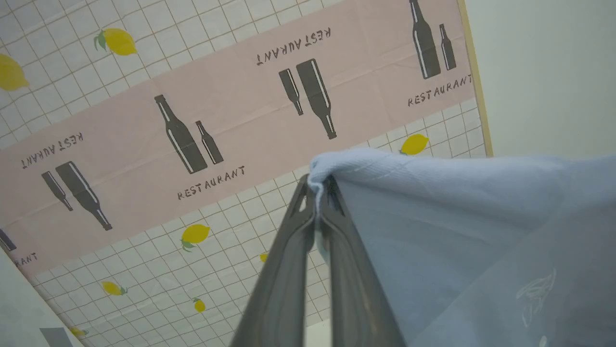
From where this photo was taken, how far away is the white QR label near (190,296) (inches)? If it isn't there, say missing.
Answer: missing
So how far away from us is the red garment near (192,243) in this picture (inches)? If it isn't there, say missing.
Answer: missing
